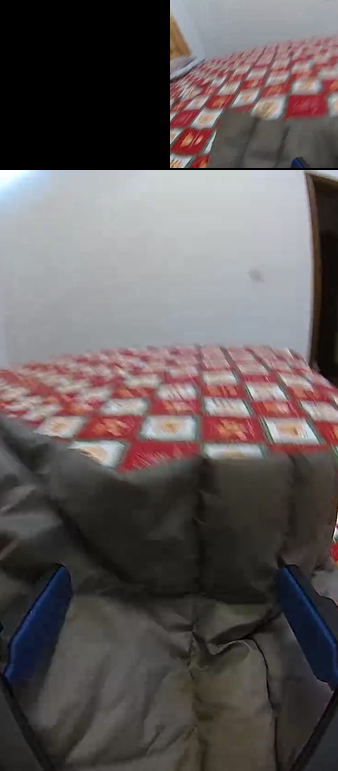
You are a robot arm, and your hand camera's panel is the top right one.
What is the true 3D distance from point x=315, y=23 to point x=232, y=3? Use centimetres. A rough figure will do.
115

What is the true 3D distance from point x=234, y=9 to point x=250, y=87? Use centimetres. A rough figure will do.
181

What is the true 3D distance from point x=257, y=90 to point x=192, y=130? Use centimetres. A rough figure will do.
24

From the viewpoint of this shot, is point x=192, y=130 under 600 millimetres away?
yes

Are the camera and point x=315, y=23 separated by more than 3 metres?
no

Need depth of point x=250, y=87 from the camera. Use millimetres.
511

